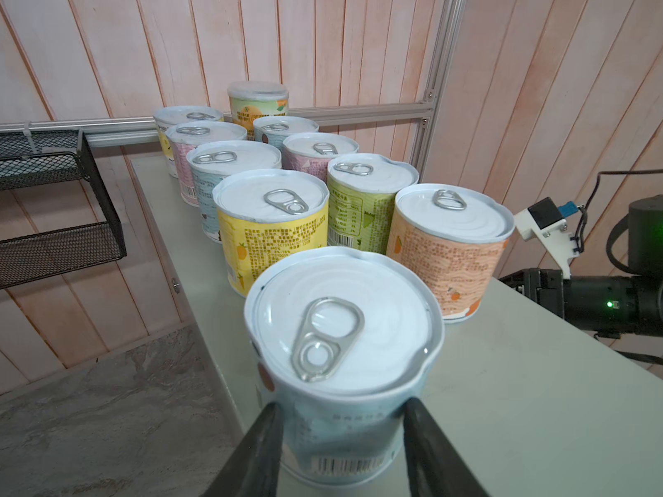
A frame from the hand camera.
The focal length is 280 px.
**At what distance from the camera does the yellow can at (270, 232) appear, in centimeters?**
16.6 cm

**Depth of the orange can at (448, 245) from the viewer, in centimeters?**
15.7 cm

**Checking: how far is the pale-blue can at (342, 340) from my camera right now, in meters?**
0.084 m

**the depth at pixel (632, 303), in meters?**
0.263 m

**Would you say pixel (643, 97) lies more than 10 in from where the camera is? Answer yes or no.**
yes

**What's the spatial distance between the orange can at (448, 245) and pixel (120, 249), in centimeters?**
40.9 cm

